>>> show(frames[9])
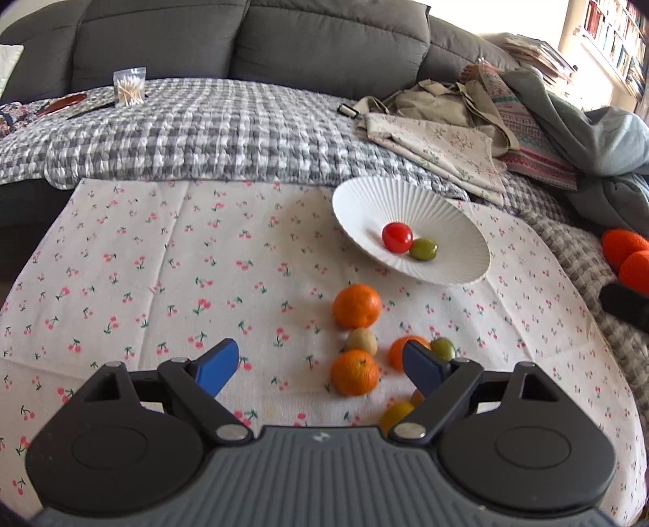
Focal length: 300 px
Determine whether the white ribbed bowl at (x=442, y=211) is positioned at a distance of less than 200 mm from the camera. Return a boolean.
false
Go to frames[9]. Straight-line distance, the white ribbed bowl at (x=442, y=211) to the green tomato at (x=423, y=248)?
approximately 107 mm
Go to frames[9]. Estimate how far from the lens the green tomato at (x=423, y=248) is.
approximately 352 mm
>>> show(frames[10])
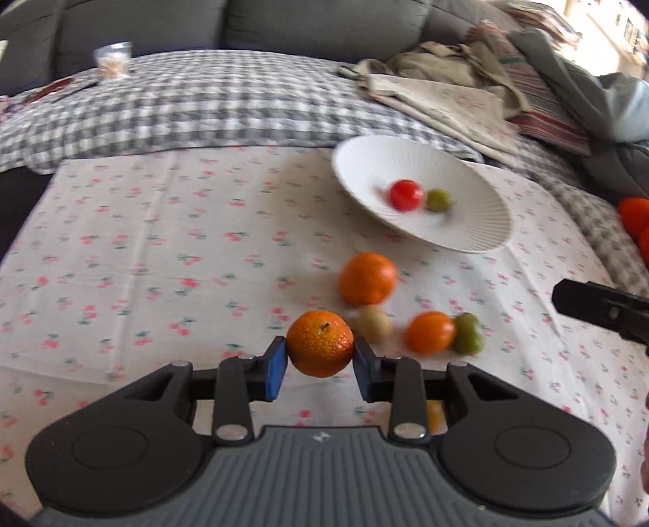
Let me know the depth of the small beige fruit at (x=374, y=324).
approximately 206 mm
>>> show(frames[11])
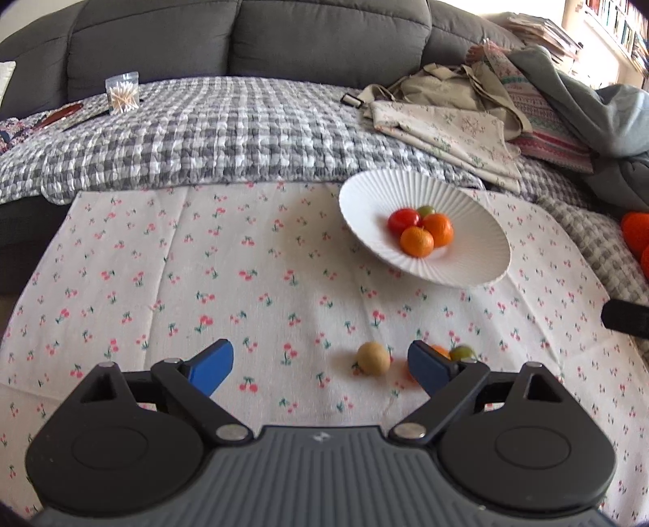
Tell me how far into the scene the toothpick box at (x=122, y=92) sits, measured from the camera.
approximately 415 mm
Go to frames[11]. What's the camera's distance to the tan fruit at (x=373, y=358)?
approximately 222 mm
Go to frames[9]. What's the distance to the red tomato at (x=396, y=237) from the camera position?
approximately 351 mm
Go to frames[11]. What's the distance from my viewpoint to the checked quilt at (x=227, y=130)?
approximately 392 mm
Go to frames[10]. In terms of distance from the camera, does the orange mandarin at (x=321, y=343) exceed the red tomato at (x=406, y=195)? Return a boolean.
false
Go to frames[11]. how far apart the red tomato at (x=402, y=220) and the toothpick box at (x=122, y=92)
approximately 568 mm
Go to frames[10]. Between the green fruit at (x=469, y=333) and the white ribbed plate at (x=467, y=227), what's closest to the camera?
the green fruit
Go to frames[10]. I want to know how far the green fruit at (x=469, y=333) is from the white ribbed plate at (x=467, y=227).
approximately 145 mm
